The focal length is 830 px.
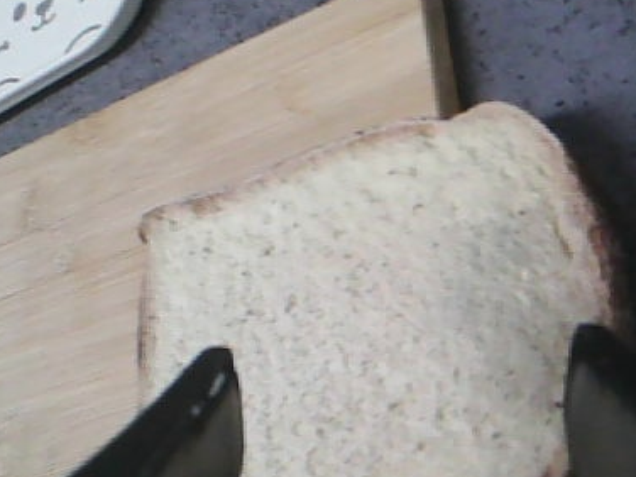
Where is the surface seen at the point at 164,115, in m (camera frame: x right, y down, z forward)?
(-0.055, -0.044, 0.303)

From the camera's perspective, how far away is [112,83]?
0.357 meters

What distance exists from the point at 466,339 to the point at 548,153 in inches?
1.88

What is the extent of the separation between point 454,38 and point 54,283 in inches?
6.50

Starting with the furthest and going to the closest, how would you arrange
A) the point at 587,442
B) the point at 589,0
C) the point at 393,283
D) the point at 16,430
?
1. the point at 16,430
2. the point at 589,0
3. the point at 393,283
4. the point at 587,442

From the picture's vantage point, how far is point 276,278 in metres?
0.230

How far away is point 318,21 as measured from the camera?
272 mm

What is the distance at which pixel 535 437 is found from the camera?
17.6 cm

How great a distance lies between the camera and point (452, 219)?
203 millimetres

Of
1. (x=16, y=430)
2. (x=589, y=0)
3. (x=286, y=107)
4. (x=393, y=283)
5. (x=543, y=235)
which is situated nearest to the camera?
(x=543, y=235)

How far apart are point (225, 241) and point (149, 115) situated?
8.4 centimetres

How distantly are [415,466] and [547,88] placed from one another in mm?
113

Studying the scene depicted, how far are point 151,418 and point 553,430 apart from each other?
0.105 m

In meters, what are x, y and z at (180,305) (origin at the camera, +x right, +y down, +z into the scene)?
(-0.039, 0.019, 0.248)

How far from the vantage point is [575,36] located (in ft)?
0.770

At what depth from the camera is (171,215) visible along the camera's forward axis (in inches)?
10.25

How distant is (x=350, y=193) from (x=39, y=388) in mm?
140

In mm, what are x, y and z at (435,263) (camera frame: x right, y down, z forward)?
(29, 6, 202)

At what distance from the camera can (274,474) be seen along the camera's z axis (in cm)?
21.3

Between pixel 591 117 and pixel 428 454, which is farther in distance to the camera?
pixel 591 117

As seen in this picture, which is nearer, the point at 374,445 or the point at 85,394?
the point at 374,445

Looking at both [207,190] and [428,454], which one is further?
[207,190]

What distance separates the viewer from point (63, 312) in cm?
30.2
